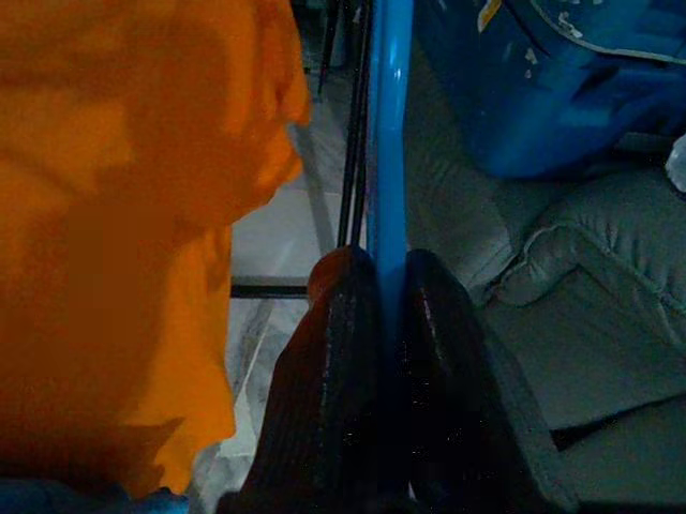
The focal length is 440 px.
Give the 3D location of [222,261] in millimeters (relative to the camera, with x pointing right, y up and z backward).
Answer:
(-105, -8, -365)

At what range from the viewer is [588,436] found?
501 mm

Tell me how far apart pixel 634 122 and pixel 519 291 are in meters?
0.231

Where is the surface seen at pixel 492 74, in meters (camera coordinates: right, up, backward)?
(0.165, 0.203, -0.493)

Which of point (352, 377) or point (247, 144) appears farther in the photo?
point (247, 144)

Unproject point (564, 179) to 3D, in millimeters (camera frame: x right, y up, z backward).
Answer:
(270, 91, -540)

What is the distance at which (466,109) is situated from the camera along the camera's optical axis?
1.830ft

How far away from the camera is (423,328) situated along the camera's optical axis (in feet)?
0.227

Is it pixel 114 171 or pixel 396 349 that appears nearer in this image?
pixel 396 349

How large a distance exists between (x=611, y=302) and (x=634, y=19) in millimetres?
259

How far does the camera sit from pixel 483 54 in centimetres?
50.5

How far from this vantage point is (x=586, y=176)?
1.762ft

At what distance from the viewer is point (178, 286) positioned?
307mm

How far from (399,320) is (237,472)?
2.477ft

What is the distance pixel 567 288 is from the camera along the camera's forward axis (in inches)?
19.58

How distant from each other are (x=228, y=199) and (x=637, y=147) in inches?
18.60

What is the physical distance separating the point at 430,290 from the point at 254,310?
32.86 inches

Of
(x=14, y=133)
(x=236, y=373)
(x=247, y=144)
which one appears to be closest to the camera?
(x=14, y=133)

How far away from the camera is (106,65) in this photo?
204 mm

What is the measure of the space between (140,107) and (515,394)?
23.1 centimetres

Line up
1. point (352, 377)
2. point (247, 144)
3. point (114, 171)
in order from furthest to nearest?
point (247, 144) → point (114, 171) → point (352, 377)

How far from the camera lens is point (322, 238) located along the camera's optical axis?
3.163 feet

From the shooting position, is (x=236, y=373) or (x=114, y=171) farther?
(x=236, y=373)
